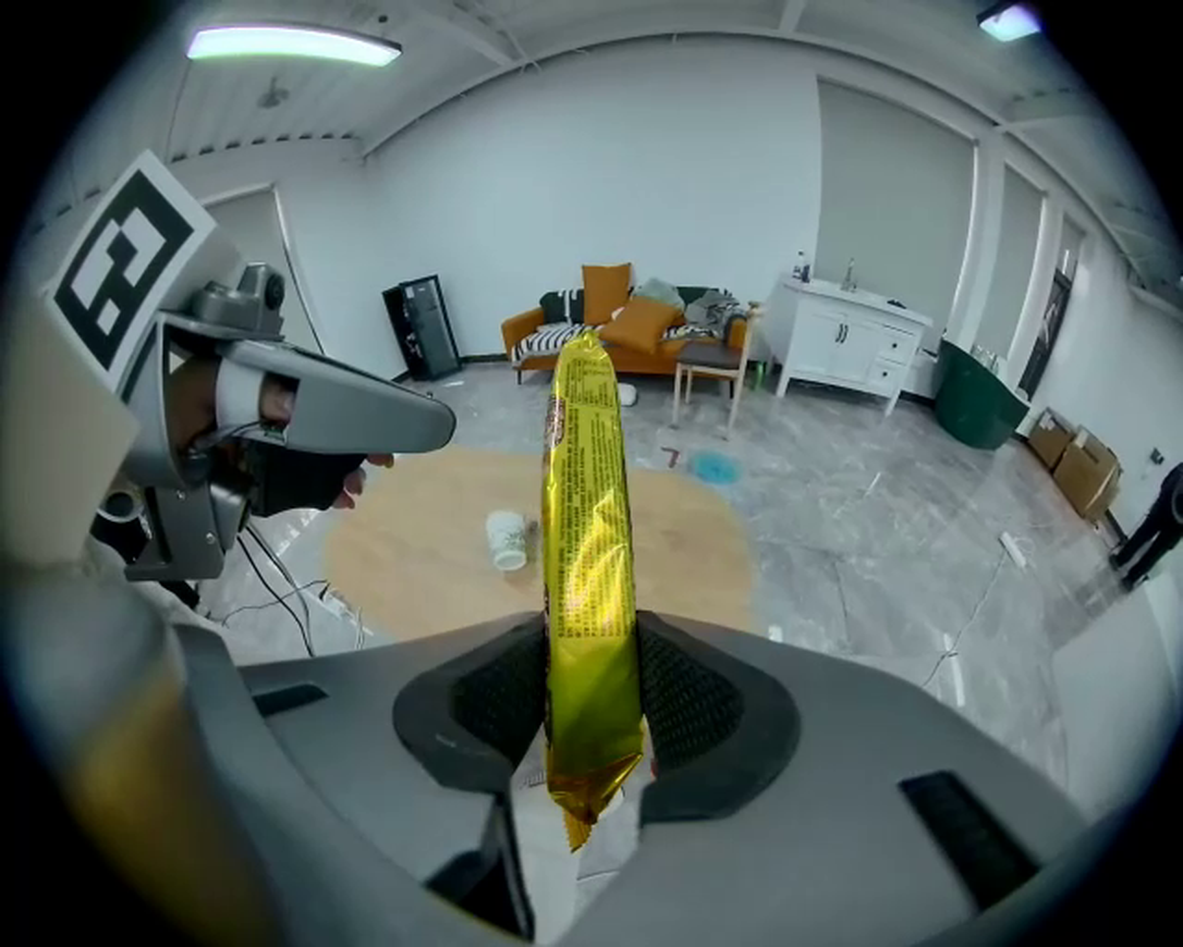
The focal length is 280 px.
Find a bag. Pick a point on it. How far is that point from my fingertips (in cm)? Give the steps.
Where the fingertips would meet: at (580, 608), depth: about 10.7 cm
Bag: at (586, 539), depth: about 10.2 cm
Ahead = object depth - fingertip depth = 10.2 - 10.7 = -0.5 cm
Right of the fingertips: about 0.3 cm
Down from the fingertips: about -3.0 cm
Distance = sqrt(ahead^2 + right^2 + down^2) = sqrt((-0.5)^2 + 0.3^2 + (-3.0)^2) = 3.1 cm
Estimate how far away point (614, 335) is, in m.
1.606
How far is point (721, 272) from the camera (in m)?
1.701
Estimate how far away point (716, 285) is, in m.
1.773
